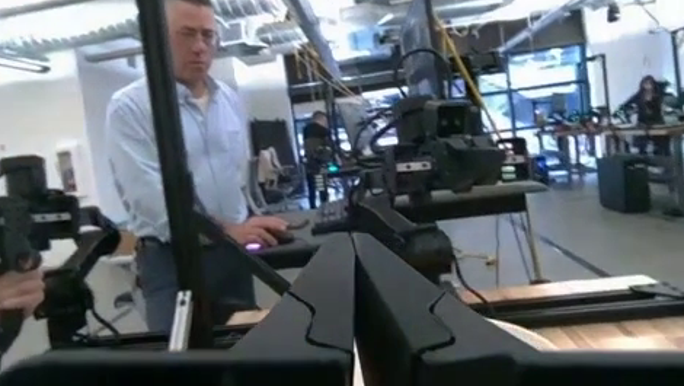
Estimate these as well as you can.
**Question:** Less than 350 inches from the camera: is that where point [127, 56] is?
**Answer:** yes

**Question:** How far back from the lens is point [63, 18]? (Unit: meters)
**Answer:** About 4.137 meters.

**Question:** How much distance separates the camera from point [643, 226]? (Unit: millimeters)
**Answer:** 4337 millimeters from the camera.

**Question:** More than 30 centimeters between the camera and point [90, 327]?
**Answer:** yes

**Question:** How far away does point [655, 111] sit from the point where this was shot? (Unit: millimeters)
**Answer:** Approximately 4809 millimeters.

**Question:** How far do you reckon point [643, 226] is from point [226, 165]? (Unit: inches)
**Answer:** I'd say 164.9 inches.

